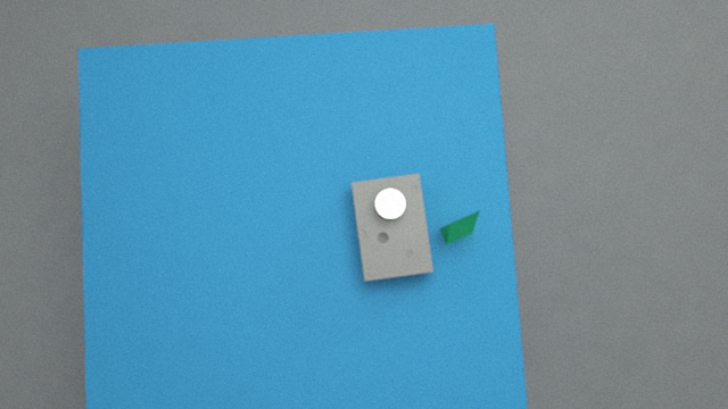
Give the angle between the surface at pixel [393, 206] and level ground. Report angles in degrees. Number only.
0
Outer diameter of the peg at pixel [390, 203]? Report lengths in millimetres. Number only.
47
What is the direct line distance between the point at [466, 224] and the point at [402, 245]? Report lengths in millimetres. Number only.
113
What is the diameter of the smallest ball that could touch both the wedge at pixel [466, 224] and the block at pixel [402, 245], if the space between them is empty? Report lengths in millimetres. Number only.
29
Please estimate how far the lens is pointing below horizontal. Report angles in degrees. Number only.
85
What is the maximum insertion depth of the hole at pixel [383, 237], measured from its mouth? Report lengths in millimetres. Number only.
17
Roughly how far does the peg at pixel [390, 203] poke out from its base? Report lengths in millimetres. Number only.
34
